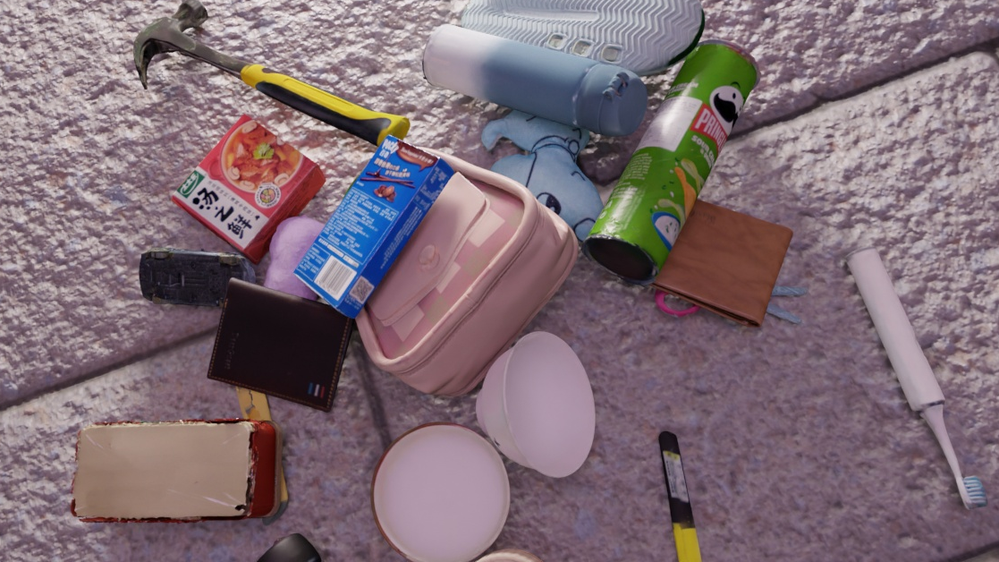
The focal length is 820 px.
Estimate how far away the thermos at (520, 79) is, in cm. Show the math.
Edge pixels: (423, 54), (647, 109)
Real span across the view ~ 21.6 cm
Apparent span = sqrt((647 - 423)**2 + (109 - 54)**2) = 231 px
Depth = focal length * real span / apparent span = 820 * 21.6 / 231 = 76.7 cm
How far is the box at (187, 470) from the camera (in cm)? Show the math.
Edge pixels: (75, 469), (281, 469)
Real span across the view ~ 17.7 cm
Apparent span = 281 - 75 = 206 px
Depth = focal length * real span / apparent span = 820 * 17.7 / 206 = 70.5 cm
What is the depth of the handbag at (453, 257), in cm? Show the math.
Edge pixels: (508, 178), (422, 392)
Real span across the view ~ 20.9 cm
Apparent span = sqrt((508 - 422)**2 + (392 - 178)**2) = 231 px
Depth = focal length * real span / apparent span = 820 * 20.9 / 231 = 74.2 cm
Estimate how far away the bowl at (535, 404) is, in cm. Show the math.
Edge pixels: (542, 330), (543, 475)
Real span across the view ~ 12.1 cm
Apparent span = sqrt((543 - 542)**2 + (475 - 330)**2) = 145 px
Depth = focal length * real span / apparent span = 820 * 12.1 / 145 = 68.4 cm
